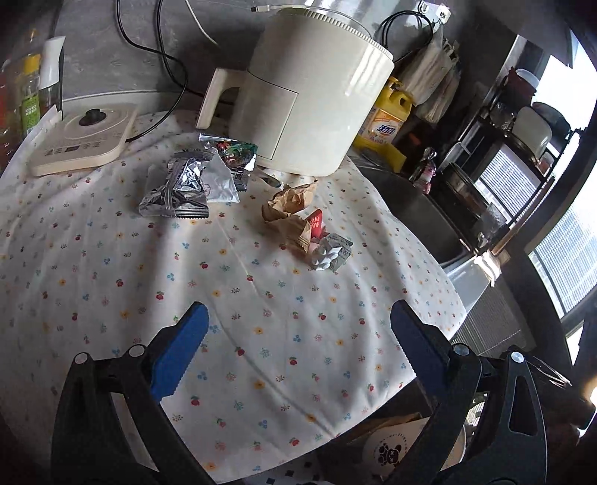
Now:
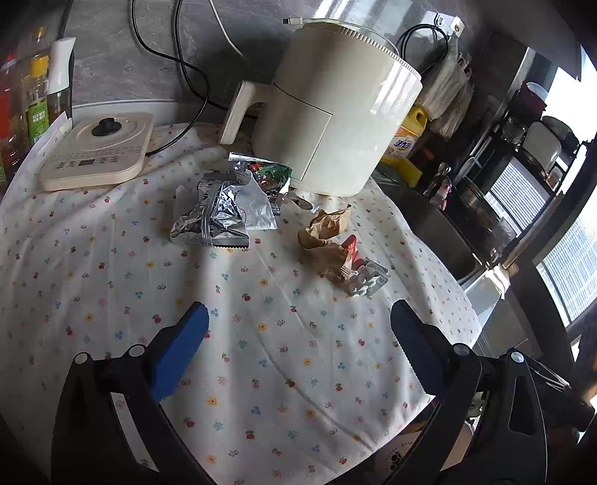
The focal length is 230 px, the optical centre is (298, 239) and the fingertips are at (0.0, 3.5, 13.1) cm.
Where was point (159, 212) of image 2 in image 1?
[132, 189]
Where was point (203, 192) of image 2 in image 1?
[169, 168]
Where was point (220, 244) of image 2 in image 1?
[182, 214]
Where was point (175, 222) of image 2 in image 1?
[144, 197]
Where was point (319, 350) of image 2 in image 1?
[273, 320]
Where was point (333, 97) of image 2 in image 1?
[304, 79]
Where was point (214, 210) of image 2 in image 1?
[177, 183]
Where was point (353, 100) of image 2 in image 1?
[324, 82]
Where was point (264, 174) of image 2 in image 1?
[231, 152]
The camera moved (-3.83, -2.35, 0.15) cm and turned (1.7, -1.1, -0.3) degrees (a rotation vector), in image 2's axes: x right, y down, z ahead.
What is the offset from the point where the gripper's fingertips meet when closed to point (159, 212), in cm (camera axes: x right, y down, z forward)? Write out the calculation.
Match in image 1: (132, 189)
Lens distortion: too large to triangulate
Estimated depth ≈ 22.6 cm
Right of the camera ≈ -15.8 cm
Down from the camera ≈ -3.1 cm
Offset = (right, down, depth) − fingertips = (-15.8, -3.1, 22.6) − (0.0, 3.5, 13.1) = (-15.8, -6.6, 9.5) cm
Would the fingertips close on that exact spot? no
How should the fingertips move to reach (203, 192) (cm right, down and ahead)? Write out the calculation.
Match in image 1: (169, 168)
Lens distortion: too large to triangulate
Estimated depth ≈ 22.7 cm
Right of the camera ≈ -10.1 cm
Down from the camera ≈ -5.0 cm
Offset = (right, down, depth) − fingertips = (-10.1, -5.0, 22.7) − (0.0, 3.5, 13.1) = (-10.1, -8.5, 9.6) cm
Would the fingertips close on that exact spot? no
